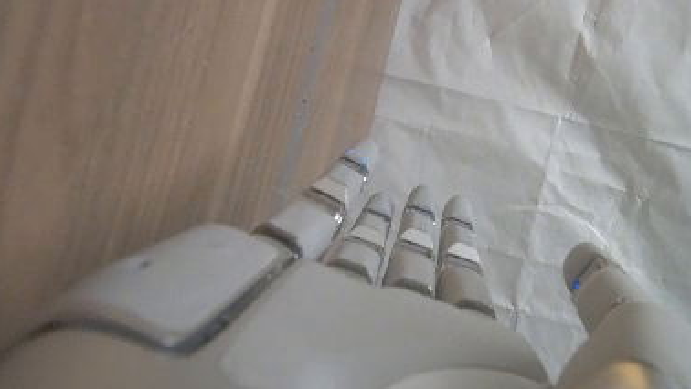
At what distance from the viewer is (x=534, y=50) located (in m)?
0.476

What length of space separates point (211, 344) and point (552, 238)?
0.502m

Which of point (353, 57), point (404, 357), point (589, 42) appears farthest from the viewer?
point (589, 42)

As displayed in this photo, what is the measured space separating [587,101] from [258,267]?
1.660ft

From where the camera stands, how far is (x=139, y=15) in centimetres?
14.4

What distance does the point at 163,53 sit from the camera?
158mm

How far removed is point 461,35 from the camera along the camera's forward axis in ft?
1.670

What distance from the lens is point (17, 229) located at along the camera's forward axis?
12.7 centimetres

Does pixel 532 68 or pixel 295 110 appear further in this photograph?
pixel 532 68

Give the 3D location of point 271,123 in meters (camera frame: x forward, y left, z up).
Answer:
(0.255, 0.040, 0.039)

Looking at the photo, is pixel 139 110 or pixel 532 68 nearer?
pixel 139 110

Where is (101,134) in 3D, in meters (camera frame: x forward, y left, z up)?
(0.143, 0.071, 0.017)

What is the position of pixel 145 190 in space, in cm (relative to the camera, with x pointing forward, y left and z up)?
(16.9, 6.9, 0.1)

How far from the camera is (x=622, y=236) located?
45.6 cm

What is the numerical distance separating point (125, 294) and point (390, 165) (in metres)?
0.475

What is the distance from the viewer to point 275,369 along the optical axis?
6.1 centimetres

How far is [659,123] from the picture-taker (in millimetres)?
420

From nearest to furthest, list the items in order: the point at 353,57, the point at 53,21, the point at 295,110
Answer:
the point at 53,21 → the point at 295,110 → the point at 353,57

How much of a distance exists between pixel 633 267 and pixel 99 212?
0.547m

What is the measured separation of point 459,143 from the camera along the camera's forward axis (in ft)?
1.670

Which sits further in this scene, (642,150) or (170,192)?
(642,150)

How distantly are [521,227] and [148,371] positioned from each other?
49.8 cm

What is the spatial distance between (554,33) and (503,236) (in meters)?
0.247
